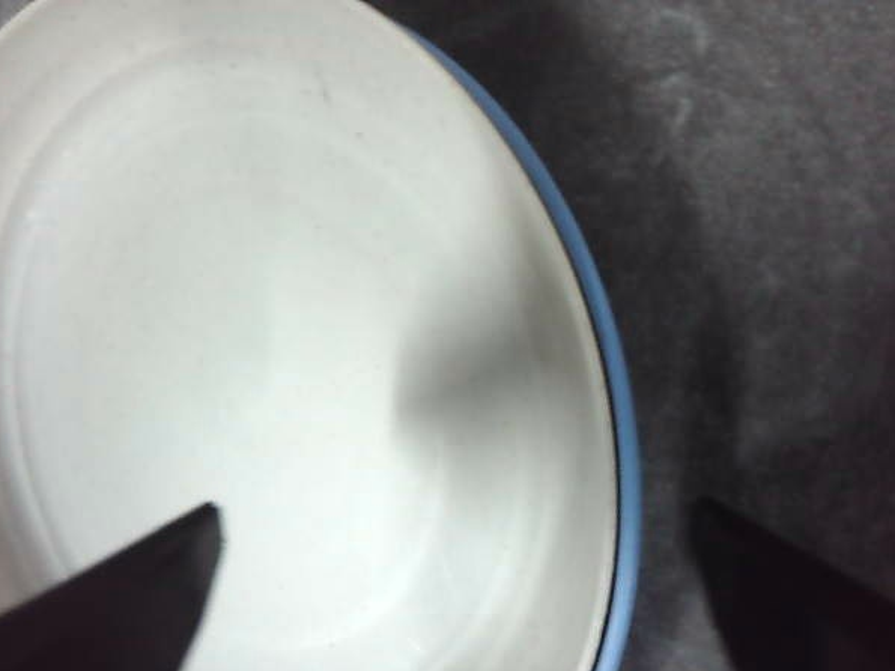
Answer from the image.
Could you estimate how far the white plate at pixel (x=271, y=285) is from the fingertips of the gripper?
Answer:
Looks like 8.1 cm.
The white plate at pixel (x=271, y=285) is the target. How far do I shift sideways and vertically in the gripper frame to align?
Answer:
You'd move 4.7 cm to the left and 2.8 cm up.
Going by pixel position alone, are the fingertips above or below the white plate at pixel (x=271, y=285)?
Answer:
The fingertips appear below the white plate at pixel (x=271, y=285) in the photo.
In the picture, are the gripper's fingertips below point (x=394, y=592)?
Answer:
No.
